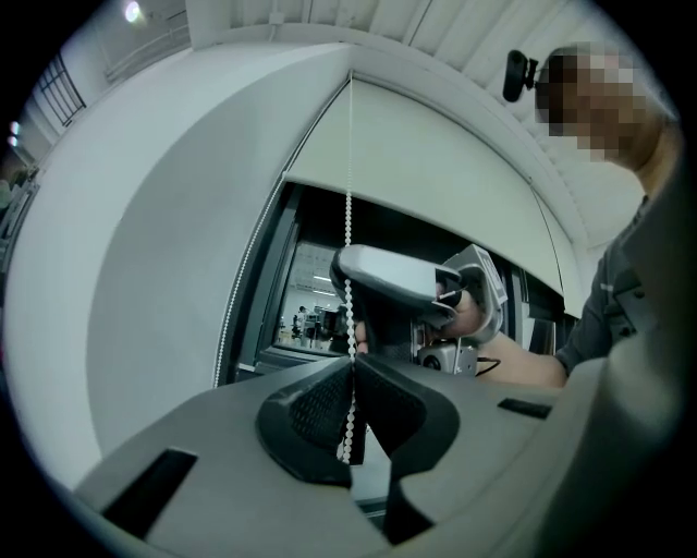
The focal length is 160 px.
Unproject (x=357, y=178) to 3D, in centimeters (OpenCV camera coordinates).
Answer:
(2.2, -24.2, 36.4)

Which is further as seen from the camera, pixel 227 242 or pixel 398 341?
pixel 227 242

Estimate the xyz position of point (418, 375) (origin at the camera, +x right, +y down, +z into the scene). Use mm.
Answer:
(34, 48, 70)

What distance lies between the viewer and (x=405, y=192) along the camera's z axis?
388mm

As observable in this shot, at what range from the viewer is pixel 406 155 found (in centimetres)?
44.2

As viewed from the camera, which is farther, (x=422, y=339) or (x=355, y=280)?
(x=422, y=339)

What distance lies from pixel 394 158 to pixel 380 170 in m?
0.094

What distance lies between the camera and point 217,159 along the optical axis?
0.148 meters

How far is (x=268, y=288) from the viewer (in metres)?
0.327

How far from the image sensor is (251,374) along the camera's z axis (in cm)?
28.0

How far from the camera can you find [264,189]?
30.5 centimetres

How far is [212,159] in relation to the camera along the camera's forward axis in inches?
5.55

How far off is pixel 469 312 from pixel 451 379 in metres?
0.099

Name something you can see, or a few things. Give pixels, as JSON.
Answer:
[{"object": "chain", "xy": [349, 219]}]

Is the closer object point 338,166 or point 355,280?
point 355,280

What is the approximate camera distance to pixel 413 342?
14.3cm

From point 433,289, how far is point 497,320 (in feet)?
0.252

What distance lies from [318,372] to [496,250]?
0.633 meters
